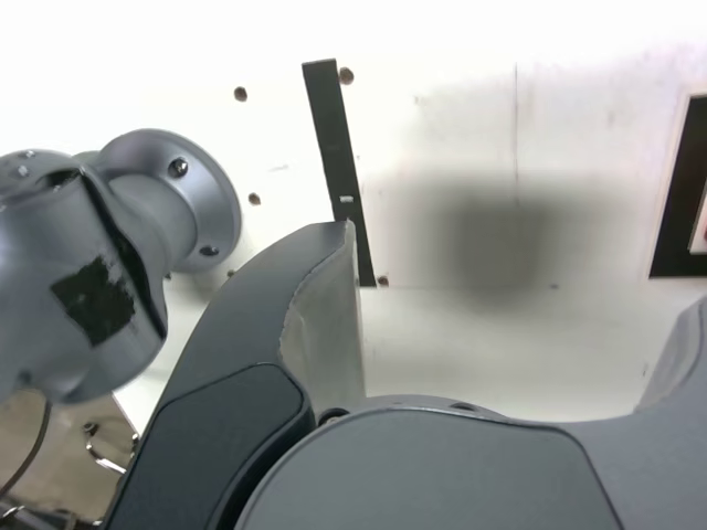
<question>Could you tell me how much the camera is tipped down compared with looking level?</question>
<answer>55 degrees</answer>
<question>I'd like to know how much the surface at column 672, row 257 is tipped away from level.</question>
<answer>0 degrees</answer>
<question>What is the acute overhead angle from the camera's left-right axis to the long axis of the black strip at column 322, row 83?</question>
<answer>80 degrees</answer>
